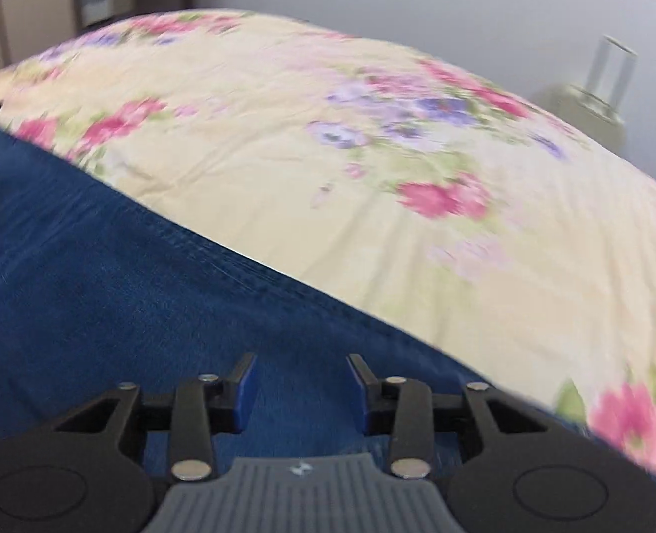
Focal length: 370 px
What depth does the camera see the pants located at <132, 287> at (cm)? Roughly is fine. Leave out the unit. 26
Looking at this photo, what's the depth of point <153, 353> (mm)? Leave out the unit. 231
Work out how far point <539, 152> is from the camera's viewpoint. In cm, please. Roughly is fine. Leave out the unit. 52
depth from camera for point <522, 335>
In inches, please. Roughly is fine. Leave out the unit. 11
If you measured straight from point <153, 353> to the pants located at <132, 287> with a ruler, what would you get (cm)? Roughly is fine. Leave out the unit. 6
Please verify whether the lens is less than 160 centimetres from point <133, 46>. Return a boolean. True
